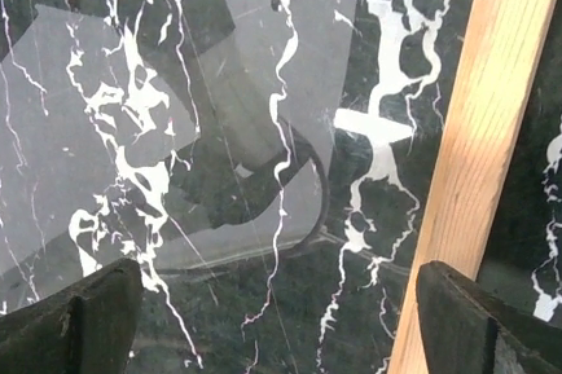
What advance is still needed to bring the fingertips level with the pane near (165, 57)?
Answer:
~0.092 meters.
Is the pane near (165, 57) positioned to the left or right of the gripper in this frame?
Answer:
Left.
